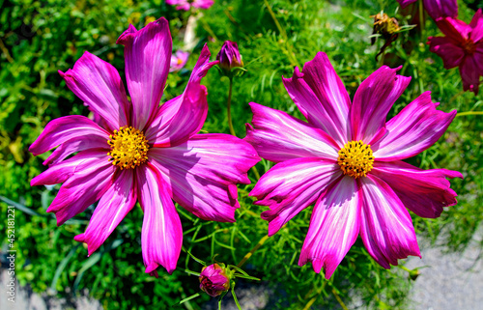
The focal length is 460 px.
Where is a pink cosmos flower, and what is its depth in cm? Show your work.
Pixel: (142, 150)
Edges: (119, 38), (175, 267)
Apparent size = √((175 − 119)² + (267 − 38)²) = 236 px
Real size ≈ 8.1 cm
Distance = focal length × real size / apparent size = 460 × 8.1 / 236 = 15.8 cm
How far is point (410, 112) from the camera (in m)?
0.160
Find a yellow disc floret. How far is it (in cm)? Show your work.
Pixel: (127, 148)
Edges: (125, 126), (131, 168)
Apparent size = √((131 − 125)² + (168 − 126)²) = 42 px
Real size ≈ 1.5 cm
Distance = focal length × real size / apparent size = 460 × 1.5 / 42 = 16.4 cm
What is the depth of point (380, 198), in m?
0.158
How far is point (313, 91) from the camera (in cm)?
15.9
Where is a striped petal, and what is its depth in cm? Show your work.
Pixel: (146, 68)
Edges: (142, 130), (150, 22)
Apparent size = √((150 − 142)² + (130 − 22)²) = 108 px
Real size ≈ 3.7 cm
Distance = focal length × real size / apparent size = 460 × 3.7 / 108 = 15.8 cm
